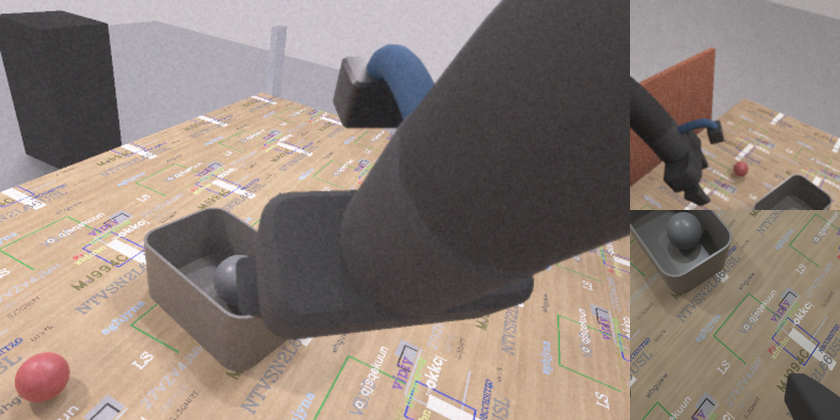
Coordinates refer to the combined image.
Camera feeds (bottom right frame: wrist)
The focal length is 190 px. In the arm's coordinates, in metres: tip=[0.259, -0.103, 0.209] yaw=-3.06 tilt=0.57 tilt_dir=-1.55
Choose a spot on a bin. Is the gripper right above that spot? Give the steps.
Bin: at (651, 222)
Where the gripper would land: (702, 361)
Gap right in the image ≈ -0.099 m
Gap up in the image ≈ 0.238 m
Image right, in the arm's axes = (cos(yaw), sin(yaw)) = (cos(-3.06), sin(-3.06)) = (-0.997, -0.082)
Image up, in the arm's axes = (-sin(yaw), cos(yaw)) = (0.082, -0.997)
Move = gap right × image right + gap up × image up = -0.099 × (-0.997, -0.082) + 0.238 × (0.082, -0.997) = (0.118, -0.229) m
New position = tip + move = (0.259, -0.103) + (0.118, -0.229) = (0.377, -0.332) m
Length of the move = √(0.118² + (-0.229)²) = 0.258 m
Lined up (within 0.02 m)? 0.258 ≥ 0.02, so no
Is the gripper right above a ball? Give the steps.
Ball: at (683, 230)
Where the gripper would land: (702, 361)
Gap right in the image ≈ -0.033 m
Gap up in the image ≈ 0.185 m
Image right, in the arm's axes = (cos(yaw), sin(yaw)) = (cos(-3.06), sin(-3.06)) = (-0.997, -0.082)
Image up, in the arm's axes = (-sin(yaw), cos(yaw)) = (0.082, -0.997)
Move = gap right × image right + gap up × image up = -0.033 × (-0.997, -0.082) + 0.185 × (0.082, -0.997) = (0.048, -0.182) m
New position = tip + move = (0.259, -0.103) + (0.048, -0.182) = (0.307, -0.285) m
Length of the move = √(0.048² + (-0.182)²) = 0.188 m
Lined up (within 0.02 m)? 0.188 ≥ 0.02, so no
